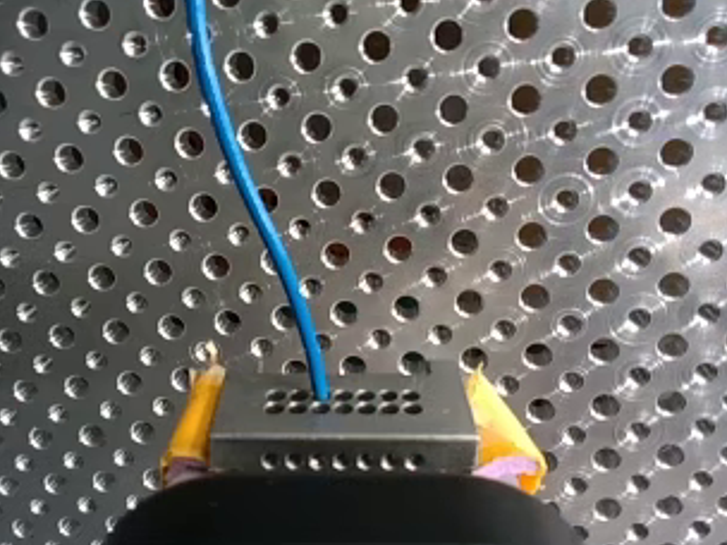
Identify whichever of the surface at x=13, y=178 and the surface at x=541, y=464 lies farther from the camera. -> surface at x=13, y=178
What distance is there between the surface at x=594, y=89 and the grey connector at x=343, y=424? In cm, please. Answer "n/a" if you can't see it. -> 13.9
